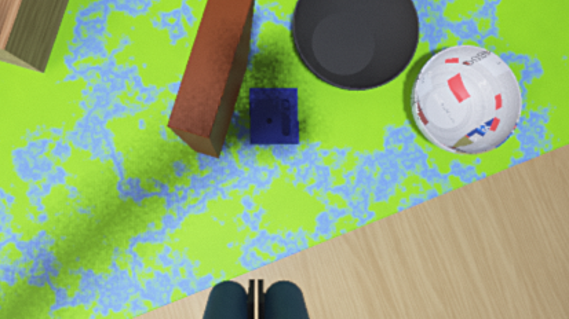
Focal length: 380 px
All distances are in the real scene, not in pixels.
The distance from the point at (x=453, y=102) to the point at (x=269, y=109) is 24.1 centimetres.
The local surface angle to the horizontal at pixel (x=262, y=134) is 0°.
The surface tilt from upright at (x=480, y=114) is 52°.
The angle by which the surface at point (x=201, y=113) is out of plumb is 90°.
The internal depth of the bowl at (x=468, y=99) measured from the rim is 4.8 centimetres.
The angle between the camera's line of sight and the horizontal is 81°.
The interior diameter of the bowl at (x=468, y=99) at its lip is 12.6 centimetres.
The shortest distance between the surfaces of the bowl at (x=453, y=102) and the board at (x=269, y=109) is 13.3 centimetres.
